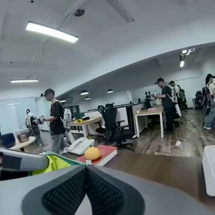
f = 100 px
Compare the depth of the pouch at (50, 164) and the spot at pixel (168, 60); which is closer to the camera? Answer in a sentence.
Between the spot at pixel (168, 60) and the pouch at (50, 164), the nearer to the camera turns out to be the pouch at (50, 164).
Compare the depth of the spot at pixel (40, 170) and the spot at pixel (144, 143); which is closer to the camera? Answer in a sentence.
Between the spot at pixel (144, 143) and the spot at pixel (40, 170), the nearer to the camera turns out to be the spot at pixel (40, 170).
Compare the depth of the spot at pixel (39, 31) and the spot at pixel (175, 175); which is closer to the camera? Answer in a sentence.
Between the spot at pixel (175, 175) and the spot at pixel (39, 31), the nearer to the camera turns out to be the spot at pixel (175, 175).
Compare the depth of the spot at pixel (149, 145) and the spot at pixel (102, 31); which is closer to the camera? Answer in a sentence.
Between the spot at pixel (102, 31) and the spot at pixel (149, 145), the nearer to the camera turns out to be the spot at pixel (149, 145).
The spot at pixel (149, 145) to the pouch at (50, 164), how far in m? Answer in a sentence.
The straight-line distance between the spot at pixel (149, 145) and the pouch at (50, 164) is 2.64 m.
